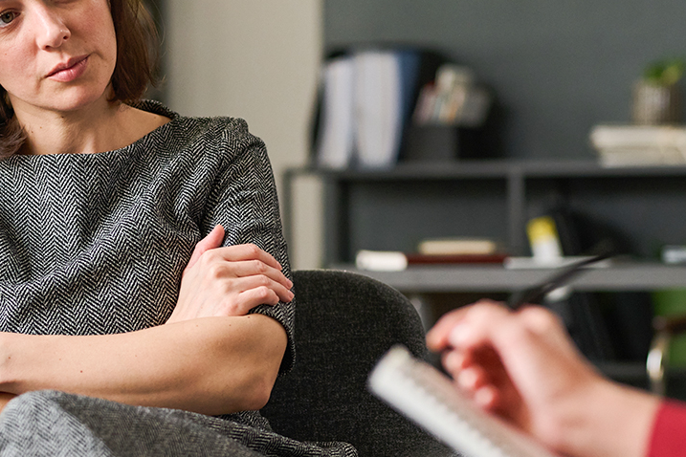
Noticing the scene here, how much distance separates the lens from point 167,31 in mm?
5225

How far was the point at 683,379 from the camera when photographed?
4.23 meters

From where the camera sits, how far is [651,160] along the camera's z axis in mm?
4073

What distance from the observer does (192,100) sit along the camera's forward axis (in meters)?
5.24

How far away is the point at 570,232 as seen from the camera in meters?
4.12

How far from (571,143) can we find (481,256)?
1.47 metres

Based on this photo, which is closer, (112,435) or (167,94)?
(112,435)

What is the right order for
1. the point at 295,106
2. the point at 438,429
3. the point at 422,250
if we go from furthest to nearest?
the point at 295,106 > the point at 422,250 > the point at 438,429

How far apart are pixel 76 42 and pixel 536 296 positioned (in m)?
0.84

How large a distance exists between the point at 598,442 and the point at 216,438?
0.52 metres

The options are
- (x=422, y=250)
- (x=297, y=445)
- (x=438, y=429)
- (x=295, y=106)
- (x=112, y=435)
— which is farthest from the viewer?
(x=295, y=106)

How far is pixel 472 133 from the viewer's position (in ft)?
14.3

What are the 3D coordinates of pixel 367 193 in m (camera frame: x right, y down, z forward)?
(0.09, -0.12, 4.62)

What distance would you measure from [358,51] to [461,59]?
0.37 meters

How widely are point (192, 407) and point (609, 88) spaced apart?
3.17m

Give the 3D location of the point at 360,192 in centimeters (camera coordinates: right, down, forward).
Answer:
(6, -13, 463)

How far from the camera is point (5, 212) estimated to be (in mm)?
1615

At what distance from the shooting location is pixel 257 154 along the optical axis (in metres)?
1.69

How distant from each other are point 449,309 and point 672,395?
107cm

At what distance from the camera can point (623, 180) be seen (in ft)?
14.2

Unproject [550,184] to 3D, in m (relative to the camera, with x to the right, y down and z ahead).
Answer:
(0.70, -0.15, 4.42)

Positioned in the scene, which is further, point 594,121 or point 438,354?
point 594,121
